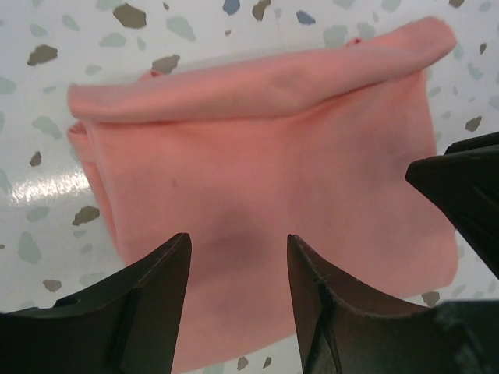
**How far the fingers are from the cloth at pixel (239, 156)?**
Something like 69 mm.

